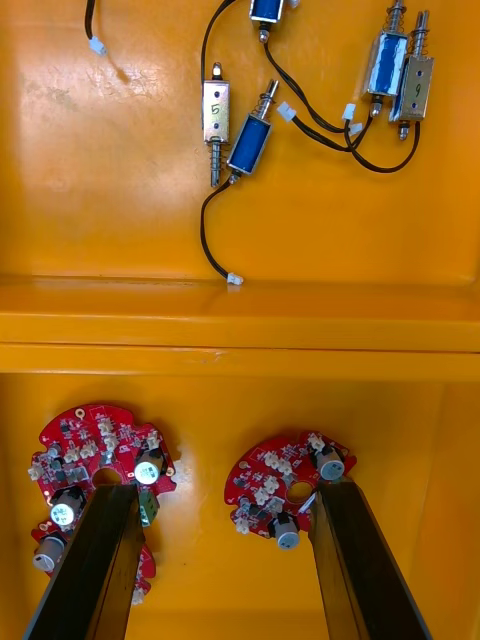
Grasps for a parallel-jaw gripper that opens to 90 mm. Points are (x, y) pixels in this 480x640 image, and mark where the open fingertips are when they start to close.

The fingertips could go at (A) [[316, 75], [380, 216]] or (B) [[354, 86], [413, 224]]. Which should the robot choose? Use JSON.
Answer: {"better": "A", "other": "blocked"}

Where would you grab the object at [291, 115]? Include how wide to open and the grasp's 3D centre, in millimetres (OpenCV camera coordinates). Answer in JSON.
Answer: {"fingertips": [[323, 191], [348, 71]], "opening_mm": 62, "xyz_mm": [57, -97, 214]}

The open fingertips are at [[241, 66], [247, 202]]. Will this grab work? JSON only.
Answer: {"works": true}

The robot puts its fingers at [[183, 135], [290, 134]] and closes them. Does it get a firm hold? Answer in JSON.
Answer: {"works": false, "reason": "blocked"}

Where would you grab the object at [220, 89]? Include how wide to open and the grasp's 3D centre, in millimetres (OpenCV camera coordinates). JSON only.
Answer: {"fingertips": [[193, 79], [268, 177]], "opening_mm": 66, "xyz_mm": [1, -100, 216]}

